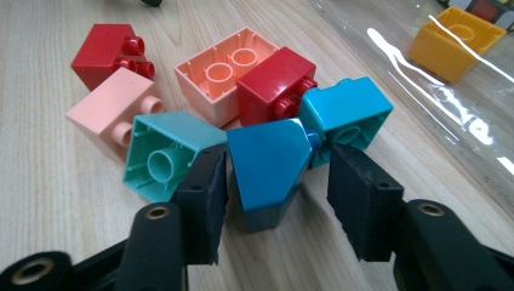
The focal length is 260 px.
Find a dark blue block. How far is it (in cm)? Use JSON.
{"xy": [267, 166], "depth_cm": 8.0}
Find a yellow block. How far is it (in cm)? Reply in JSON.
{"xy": [455, 41], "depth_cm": 14.0}
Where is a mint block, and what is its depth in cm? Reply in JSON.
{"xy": [164, 155], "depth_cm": 10.8}
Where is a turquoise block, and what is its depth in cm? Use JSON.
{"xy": [348, 112], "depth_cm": 9.1}
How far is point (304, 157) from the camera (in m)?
0.08
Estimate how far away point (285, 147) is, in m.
0.08
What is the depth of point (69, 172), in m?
0.12
